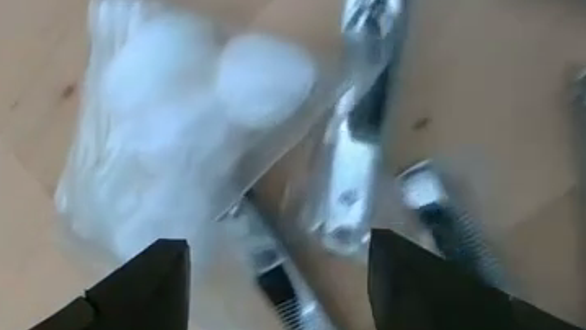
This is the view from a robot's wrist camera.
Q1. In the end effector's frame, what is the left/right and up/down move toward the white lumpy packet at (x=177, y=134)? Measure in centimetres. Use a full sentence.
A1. In the plane normal to the approach direction, the tool must move to align with the white lumpy packet at (x=177, y=134) by 2.6cm to the left and 0.7cm up.

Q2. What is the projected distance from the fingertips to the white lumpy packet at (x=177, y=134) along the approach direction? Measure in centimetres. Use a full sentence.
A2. The axial distance from the jaws to the white lumpy packet at (x=177, y=134) is 5.6cm.

